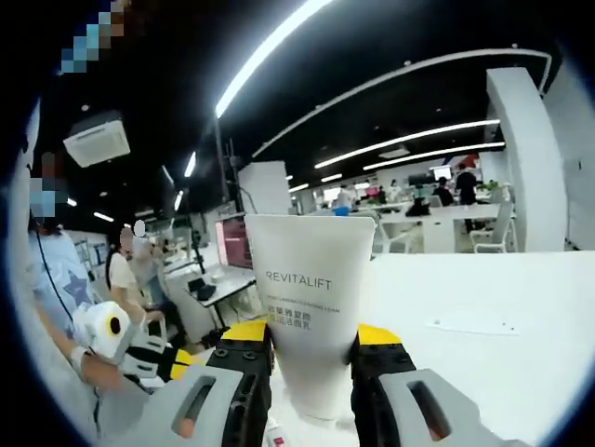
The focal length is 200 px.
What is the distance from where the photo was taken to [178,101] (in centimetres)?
160.2

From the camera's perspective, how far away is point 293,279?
0.078m

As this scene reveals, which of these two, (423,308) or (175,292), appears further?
(175,292)

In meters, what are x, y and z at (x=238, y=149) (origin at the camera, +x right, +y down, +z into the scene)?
(-1.570, -1.847, 3.842)

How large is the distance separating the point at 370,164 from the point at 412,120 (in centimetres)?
214.2

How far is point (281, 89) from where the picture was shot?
7.048 ft

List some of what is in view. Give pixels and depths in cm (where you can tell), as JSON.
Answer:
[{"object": "white counter", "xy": [483, 307]}, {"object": "white tube", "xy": [311, 317], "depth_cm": 7.8}]

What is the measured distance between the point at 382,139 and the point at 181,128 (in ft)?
14.306

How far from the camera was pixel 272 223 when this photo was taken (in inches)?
3.17

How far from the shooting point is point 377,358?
6.8cm

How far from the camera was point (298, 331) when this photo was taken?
0.081 meters

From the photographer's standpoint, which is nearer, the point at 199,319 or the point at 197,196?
the point at 197,196

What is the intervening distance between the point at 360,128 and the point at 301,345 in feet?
14.531

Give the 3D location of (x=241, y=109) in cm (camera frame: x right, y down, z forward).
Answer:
(-103.2, -186.5, 239.8)

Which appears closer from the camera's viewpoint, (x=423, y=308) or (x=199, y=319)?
(x=423, y=308)

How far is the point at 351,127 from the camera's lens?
3.599 metres

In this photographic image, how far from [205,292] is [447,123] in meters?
5.079

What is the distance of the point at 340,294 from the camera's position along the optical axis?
2.96 inches
